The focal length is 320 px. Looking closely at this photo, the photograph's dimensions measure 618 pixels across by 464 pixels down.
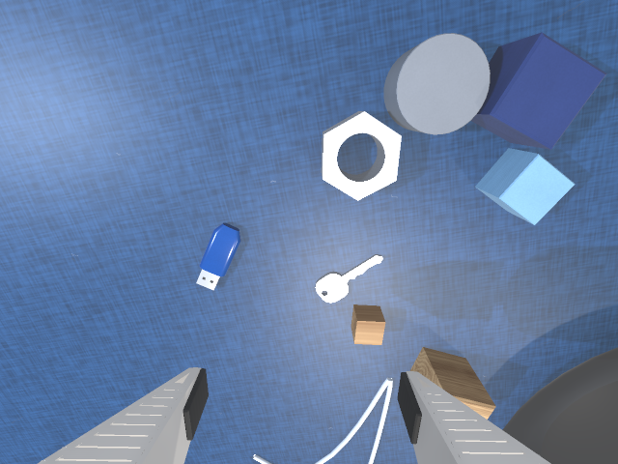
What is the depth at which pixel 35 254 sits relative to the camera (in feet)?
0.67

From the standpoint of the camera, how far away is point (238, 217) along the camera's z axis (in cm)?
19.6

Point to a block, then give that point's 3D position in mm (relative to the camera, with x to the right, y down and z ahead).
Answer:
(455, 379), at (93, 94, 205)

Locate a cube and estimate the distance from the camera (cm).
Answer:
(368, 325), 20.2 cm

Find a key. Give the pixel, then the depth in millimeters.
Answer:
(340,281), 208 millimeters

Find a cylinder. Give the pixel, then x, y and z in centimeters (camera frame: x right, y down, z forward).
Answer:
[437,84], at (5.8, -6.6, 14.4)

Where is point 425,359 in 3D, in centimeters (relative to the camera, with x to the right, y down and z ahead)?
(8.0, 8.7, 22.1)

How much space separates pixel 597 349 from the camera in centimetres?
23.0

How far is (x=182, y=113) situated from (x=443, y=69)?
0.436 ft

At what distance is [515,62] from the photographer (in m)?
0.14

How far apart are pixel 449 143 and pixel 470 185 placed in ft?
0.09

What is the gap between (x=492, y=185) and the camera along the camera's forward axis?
17.4 centimetres

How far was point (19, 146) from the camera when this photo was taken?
0.596 ft

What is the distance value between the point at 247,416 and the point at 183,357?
0.236 ft

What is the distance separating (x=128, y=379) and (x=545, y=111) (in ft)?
1.00

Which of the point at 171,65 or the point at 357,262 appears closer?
the point at 171,65

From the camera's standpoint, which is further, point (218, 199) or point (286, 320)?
point (286, 320)

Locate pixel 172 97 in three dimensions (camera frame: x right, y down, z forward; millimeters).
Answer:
(-73, -72, 172)

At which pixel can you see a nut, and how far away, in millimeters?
(382, 161), 167 millimeters

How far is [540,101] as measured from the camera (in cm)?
14.0

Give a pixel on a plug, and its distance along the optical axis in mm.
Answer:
(218, 254), 197 mm

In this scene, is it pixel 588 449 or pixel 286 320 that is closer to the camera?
pixel 286 320

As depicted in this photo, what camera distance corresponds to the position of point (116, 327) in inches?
8.86
